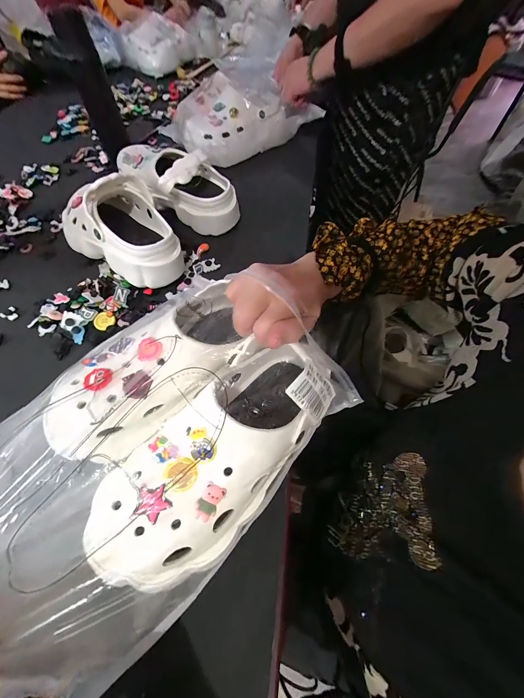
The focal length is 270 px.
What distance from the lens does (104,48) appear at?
103.7 cm

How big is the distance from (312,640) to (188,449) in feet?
1.359

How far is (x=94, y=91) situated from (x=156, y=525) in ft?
2.737

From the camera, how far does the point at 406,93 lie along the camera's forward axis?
0.646 meters

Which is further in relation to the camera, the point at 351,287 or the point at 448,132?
the point at 448,132

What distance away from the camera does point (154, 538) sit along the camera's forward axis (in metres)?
0.205

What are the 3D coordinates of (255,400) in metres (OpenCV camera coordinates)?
(-0.005, 0.042, 0.225)

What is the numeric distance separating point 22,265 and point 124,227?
0.199 metres

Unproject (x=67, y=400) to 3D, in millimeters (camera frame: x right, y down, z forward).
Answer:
(-171, 45, 241)

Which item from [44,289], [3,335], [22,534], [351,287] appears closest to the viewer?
[22,534]

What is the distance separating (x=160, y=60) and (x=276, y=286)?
1377mm

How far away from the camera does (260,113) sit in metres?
0.659

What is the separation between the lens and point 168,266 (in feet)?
1.356

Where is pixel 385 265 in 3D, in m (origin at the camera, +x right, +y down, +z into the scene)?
(0.139, -0.094, 0.310)

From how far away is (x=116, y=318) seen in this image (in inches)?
16.31

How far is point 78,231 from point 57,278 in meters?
0.100

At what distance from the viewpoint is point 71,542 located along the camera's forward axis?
20.0 cm

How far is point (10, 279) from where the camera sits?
47.8 cm

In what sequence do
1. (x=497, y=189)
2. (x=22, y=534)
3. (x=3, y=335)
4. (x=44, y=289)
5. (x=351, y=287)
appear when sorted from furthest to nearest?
(x=497, y=189) > (x=44, y=289) > (x=3, y=335) > (x=351, y=287) > (x=22, y=534)

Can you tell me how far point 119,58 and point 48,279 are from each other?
3.685 ft

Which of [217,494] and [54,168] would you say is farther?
[54,168]

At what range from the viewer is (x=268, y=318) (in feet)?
0.797

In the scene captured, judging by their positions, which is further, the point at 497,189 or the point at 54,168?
the point at 497,189
